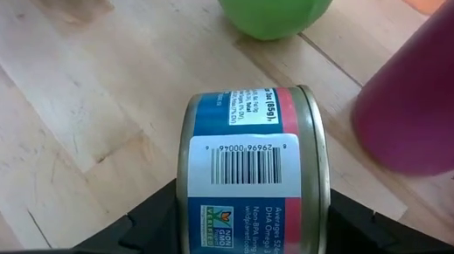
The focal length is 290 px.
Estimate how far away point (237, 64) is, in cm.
19.8
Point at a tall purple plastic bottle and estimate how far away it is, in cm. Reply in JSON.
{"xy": [427, 113], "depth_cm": 12.7}
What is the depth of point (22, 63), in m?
0.192
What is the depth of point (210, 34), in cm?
20.6
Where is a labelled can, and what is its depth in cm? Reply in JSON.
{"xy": [254, 165], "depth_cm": 8.3}
